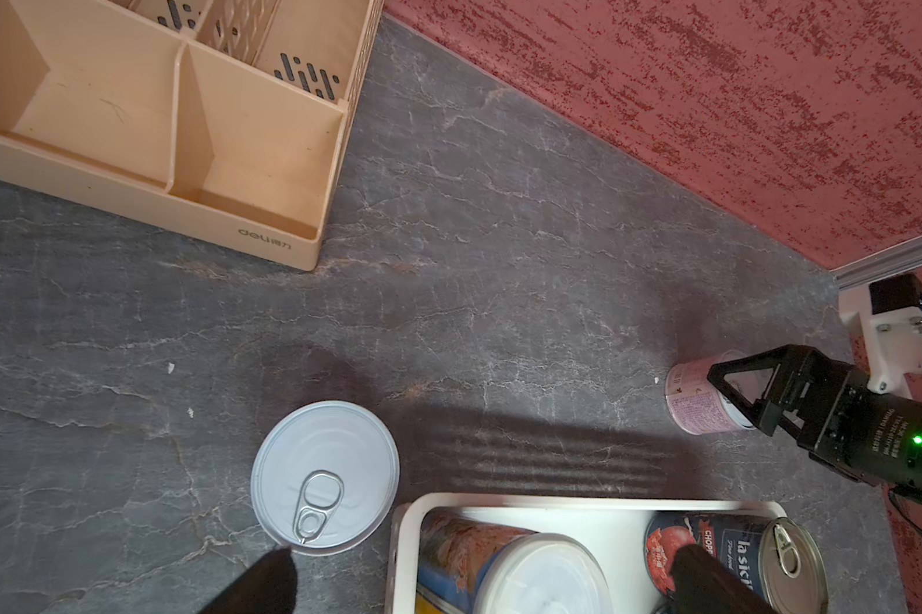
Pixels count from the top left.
left or right for the low organiser tray @ (606, 525)
Reply in plain English.
In the photo, the low organiser tray @ (606, 525) is found to the right of the gripper.
Is 22 centimeters more than the distance from the fingertips to the small can @ (765, 549)?
nope
remaining fingertip advance to the low organiser tray @ (606, 525)? Roughly is fine. Reply in plain English.
Along where the gripper points, the separation between its tips and the low organiser tray @ (606, 525) is 18 centimeters.
